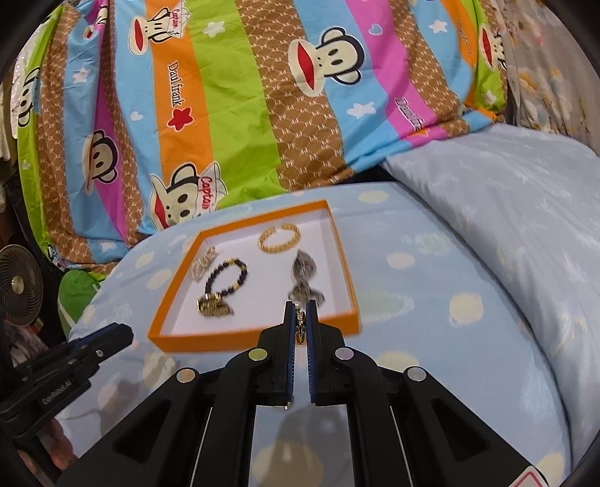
(1) Is distance camera to the spot at pixel column 327, row 343 smaller than 4 cm?
Solution: nope
(2) Is the spot at pixel column 393, row 142 in front of the spot at pixel column 241, row 240, as seen from the camera?
Solution: nope
(3) Which one's nearer, the spot at pixel column 242, row 322 or the spot at pixel column 422, row 215?
Solution: spot at pixel column 242, row 322
(4) Need the farther of the spot at pixel column 268, row 387 and the spot at pixel column 206, row 251 from the camera.
Solution: spot at pixel column 206, row 251
